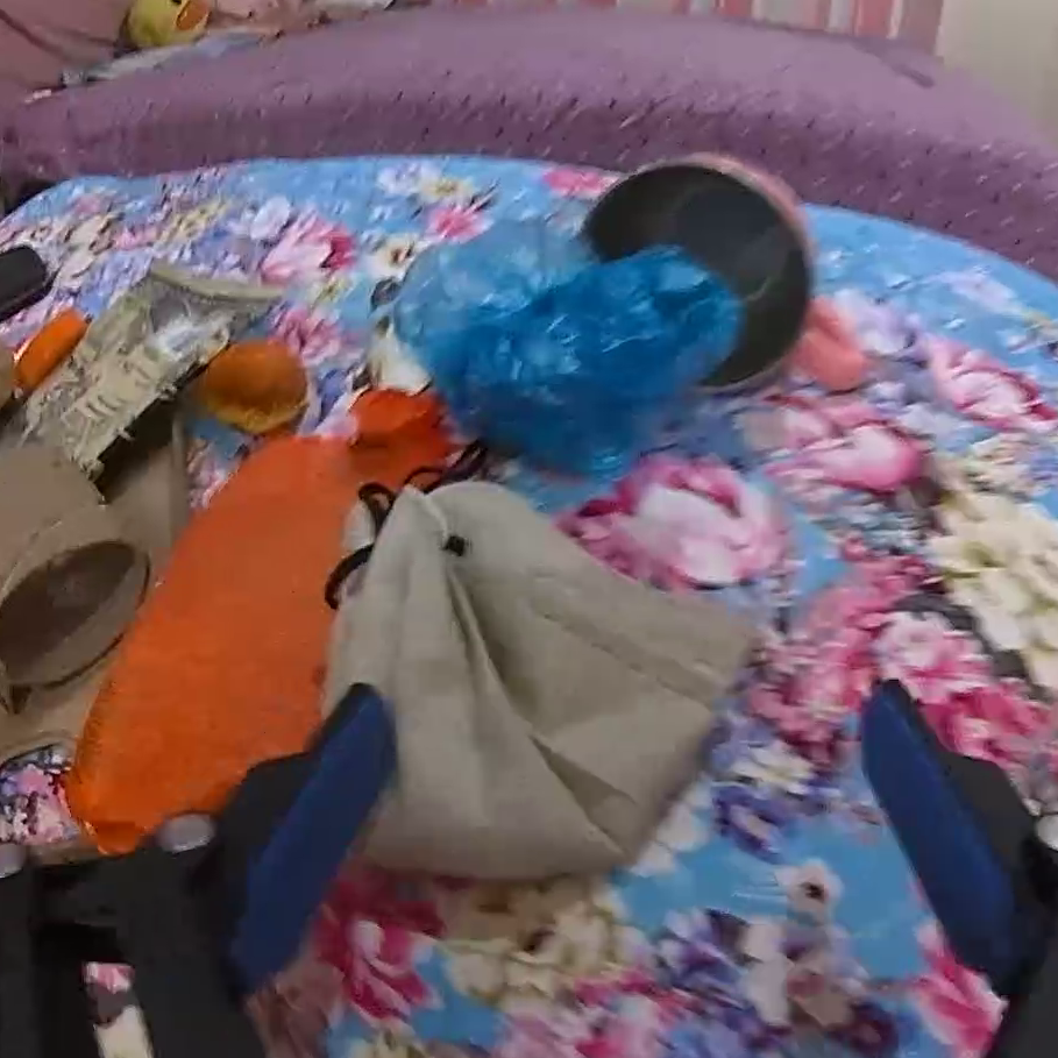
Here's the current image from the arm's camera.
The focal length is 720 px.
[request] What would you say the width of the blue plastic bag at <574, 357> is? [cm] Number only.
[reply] 6.2
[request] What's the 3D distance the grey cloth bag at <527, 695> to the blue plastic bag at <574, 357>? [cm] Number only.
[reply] 8.3
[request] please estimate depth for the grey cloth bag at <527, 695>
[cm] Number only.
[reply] 13.2
